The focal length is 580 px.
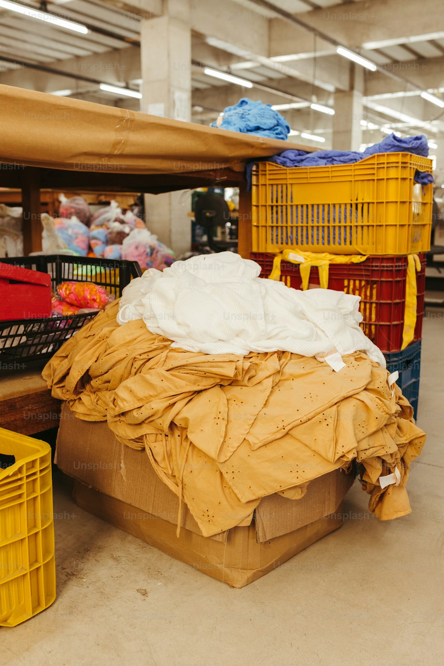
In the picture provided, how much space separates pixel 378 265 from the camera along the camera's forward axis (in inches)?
104

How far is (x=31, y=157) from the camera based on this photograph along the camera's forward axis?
1.92m

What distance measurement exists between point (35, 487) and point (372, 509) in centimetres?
110

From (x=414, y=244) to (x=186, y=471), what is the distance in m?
1.73

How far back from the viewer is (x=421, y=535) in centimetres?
206

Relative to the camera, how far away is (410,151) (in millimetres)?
2652

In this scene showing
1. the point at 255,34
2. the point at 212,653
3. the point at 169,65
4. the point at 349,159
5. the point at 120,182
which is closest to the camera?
the point at 212,653

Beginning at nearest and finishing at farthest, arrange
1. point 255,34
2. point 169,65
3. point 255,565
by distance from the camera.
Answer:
point 255,565
point 169,65
point 255,34

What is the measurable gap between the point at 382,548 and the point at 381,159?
161cm

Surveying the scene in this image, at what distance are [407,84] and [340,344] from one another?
1411 centimetres

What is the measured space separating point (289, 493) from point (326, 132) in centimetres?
1988

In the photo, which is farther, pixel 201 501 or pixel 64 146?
pixel 64 146

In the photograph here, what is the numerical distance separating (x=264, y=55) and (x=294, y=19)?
2.90 ft

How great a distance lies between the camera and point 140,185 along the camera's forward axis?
3682 millimetres

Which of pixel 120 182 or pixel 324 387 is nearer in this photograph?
pixel 324 387

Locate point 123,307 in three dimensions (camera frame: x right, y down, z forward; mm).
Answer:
(-360, -91, 2117)

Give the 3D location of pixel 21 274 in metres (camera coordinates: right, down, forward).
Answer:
(-0.72, -0.21, 2.10)

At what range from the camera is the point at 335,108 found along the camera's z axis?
41.9 feet

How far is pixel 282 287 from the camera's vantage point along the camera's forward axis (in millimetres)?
2062

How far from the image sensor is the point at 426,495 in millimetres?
2357

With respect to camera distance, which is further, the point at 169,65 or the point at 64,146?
the point at 169,65

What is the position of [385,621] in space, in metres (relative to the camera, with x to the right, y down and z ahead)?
(0.45, 0.80, 1.61)

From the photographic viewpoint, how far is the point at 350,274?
8.91ft
